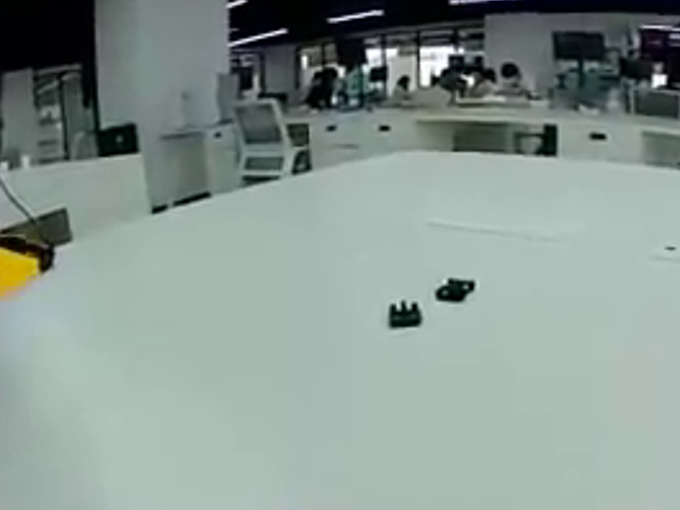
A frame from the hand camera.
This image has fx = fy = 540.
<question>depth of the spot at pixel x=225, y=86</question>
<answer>4.27m</answer>
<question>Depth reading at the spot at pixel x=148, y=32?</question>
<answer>4.46m</answer>
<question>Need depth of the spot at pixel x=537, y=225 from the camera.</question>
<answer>0.57m</answer>
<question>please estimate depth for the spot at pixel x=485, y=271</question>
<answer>0.46m</answer>
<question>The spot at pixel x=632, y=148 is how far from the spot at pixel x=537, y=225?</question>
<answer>2.01m</answer>
